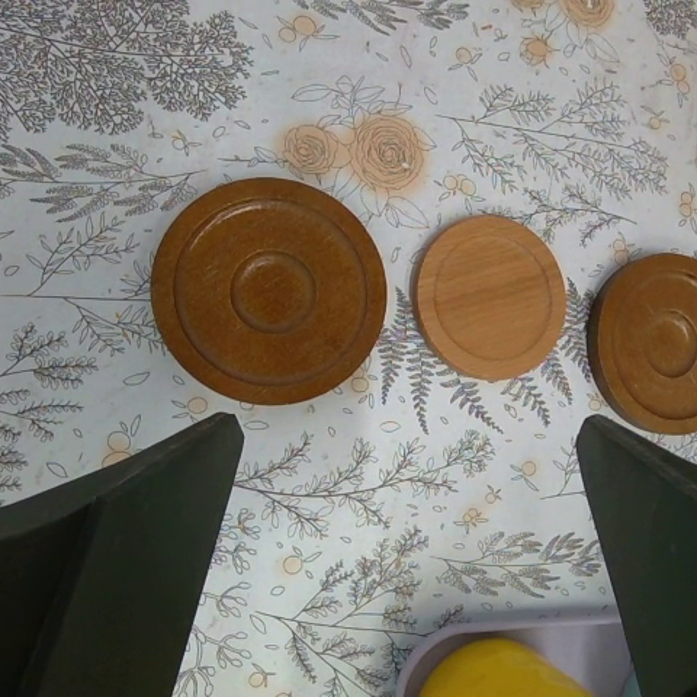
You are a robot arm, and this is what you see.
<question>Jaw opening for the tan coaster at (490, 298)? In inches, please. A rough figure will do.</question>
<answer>around 4 in</answer>
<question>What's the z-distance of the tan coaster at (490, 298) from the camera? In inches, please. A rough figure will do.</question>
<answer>around 12 in</answer>
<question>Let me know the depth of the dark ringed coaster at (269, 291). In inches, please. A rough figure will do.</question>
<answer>around 11 in</answer>
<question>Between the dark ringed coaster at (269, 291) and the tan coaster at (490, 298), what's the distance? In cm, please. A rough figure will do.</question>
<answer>around 12 cm</answer>
